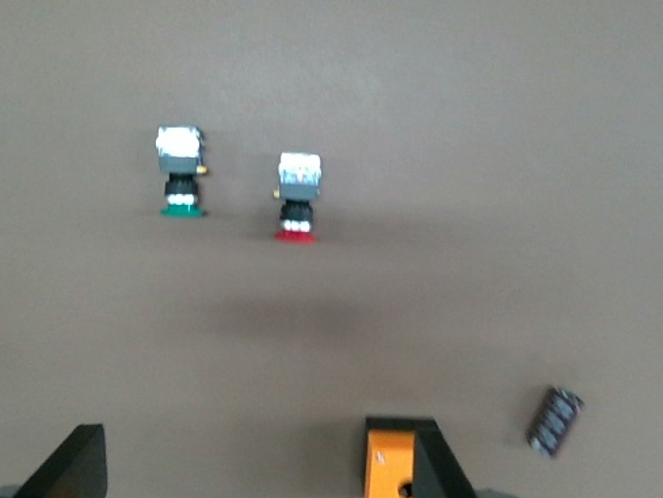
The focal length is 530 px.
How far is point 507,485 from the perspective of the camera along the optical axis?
1.799ft

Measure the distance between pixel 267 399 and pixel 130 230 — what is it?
0.212 metres

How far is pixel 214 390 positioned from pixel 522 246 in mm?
327

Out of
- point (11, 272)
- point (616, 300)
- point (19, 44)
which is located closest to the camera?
point (19, 44)

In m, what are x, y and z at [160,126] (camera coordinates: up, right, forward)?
(0.110, -0.154, 0.462)

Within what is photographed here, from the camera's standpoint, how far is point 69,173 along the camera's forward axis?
46.8 centimetres

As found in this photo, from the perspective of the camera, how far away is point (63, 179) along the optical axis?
0.469m

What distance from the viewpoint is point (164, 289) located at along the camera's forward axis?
49.3 centimetres

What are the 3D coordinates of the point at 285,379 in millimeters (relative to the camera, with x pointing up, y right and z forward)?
(-128, -46, 515)

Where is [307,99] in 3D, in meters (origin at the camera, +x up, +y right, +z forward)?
(0.132, -0.022, 0.466)

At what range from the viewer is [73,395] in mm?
509

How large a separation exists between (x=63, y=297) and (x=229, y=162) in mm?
210

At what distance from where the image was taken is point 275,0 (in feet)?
1.470

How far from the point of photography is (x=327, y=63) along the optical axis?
460mm

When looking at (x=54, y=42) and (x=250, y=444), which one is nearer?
(x=54, y=42)

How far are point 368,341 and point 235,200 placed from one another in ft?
0.608

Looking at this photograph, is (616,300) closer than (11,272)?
No

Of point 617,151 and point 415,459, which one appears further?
point 617,151

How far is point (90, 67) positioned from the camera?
1.479 feet

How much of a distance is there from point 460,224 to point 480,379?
0.512 ft

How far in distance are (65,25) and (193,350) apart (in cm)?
31.8

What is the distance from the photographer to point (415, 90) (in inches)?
18.45

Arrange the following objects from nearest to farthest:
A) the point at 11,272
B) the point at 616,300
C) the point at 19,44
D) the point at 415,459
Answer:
the point at 415,459 < the point at 19,44 < the point at 11,272 < the point at 616,300
